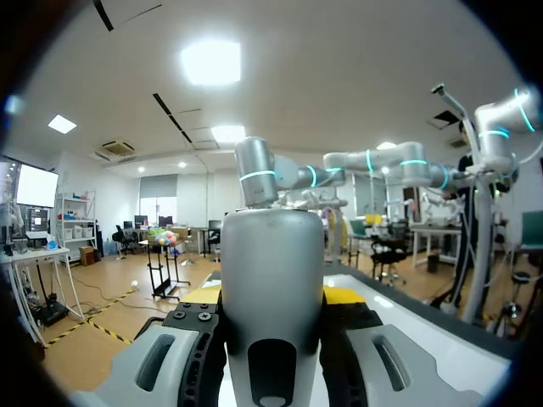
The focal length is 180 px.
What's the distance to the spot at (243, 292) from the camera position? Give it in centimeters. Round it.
7 centimeters
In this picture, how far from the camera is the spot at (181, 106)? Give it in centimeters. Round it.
203 centimeters
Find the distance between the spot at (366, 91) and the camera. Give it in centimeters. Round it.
181 centimeters
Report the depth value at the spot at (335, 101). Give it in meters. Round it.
2.17 meters
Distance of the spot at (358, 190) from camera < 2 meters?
no
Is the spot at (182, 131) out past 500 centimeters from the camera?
no
